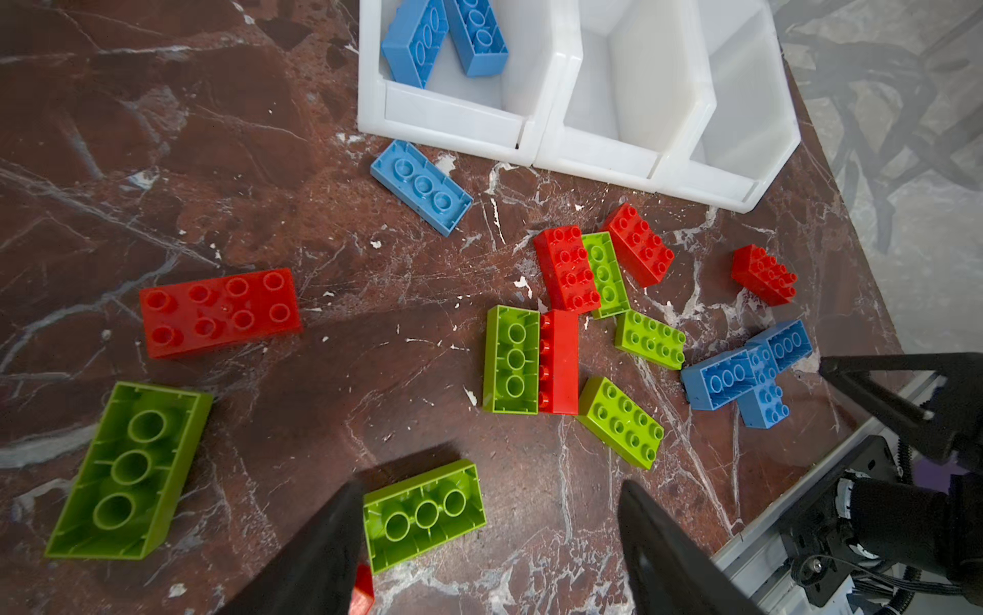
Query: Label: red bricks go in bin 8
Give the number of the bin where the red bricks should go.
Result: The red bricks should go in bin 8.
Query: The upside-down green brick @ (423, 516) is the target. How far do I shift sideways and vertically to align? (in meters)
Result: Left by 0.035 meters; down by 0.095 meters.
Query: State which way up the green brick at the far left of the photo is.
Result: Upside down
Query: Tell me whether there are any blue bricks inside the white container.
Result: Yes, there are blue bricks in the white container.
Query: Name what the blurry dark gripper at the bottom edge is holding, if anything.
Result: Nothing
Query: Tool tip moves 0.03 meters along its heading. Still short of the upside-down green brick @ (423, 516) afterwards?
Result: Yes.
